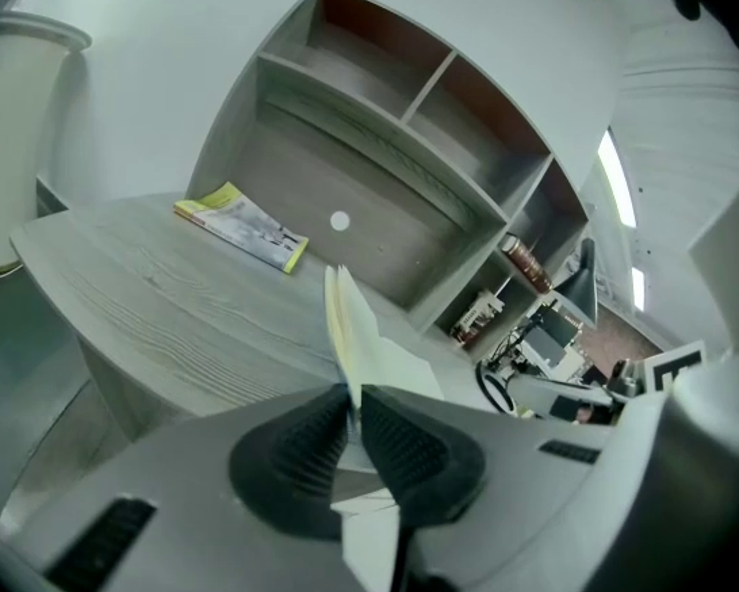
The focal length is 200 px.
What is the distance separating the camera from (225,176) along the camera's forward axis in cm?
36.9

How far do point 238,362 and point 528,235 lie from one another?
0.78 meters

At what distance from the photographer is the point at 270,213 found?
45.7 centimetres

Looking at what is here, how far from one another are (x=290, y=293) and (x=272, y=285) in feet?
0.10

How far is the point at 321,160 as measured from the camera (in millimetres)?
413

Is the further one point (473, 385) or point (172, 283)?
point (473, 385)

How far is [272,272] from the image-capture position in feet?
1.07

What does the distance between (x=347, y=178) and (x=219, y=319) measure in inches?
16.21

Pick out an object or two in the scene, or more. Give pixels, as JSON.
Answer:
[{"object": "notebook", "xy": [340, 317]}]

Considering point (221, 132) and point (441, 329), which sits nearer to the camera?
point (221, 132)

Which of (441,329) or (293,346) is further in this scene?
(441,329)

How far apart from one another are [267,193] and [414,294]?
0.49 metres

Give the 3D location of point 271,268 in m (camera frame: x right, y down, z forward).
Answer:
(-0.172, -0.047, 0.333)

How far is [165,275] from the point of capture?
172 millimetres

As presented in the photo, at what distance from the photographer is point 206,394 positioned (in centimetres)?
12.5

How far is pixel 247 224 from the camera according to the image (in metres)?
0.37

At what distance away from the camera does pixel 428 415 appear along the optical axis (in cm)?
7.2

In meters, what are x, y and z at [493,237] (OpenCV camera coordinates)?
(0.280, -0.127, 0.415)
